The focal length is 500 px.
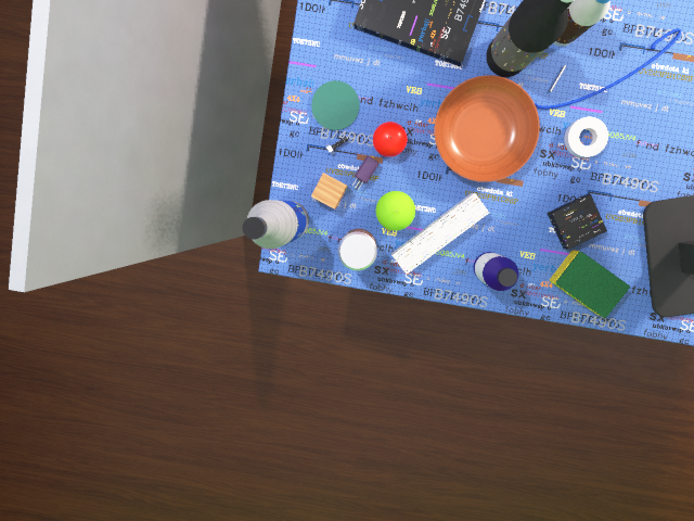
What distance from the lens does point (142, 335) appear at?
71.69 inches

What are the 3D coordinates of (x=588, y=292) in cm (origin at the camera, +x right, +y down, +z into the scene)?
(44.1, 5.8, 92.0)

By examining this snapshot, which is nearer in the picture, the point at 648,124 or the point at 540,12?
the point at 540,12

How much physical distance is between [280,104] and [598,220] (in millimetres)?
1140

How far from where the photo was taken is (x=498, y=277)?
833 millimetres

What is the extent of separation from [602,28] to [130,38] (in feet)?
2.64

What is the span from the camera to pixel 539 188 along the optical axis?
3.089ft

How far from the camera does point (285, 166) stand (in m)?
0.96

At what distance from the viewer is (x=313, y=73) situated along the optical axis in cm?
93.6

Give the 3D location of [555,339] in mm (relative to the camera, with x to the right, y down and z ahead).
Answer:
(727, 274, 1755)

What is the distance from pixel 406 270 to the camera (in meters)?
0.93

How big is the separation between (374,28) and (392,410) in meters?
1.32

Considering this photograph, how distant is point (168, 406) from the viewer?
1847 mm

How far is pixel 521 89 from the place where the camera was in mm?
888

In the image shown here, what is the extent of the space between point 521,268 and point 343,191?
0.37 m

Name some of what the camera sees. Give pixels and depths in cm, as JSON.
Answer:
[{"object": "plug", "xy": [365, 170], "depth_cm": 92.2}, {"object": "box", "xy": [577, 221], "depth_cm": 91.8}, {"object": "can", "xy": [358, 250], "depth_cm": 84.7}]

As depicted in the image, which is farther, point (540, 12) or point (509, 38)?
point (509, 38)
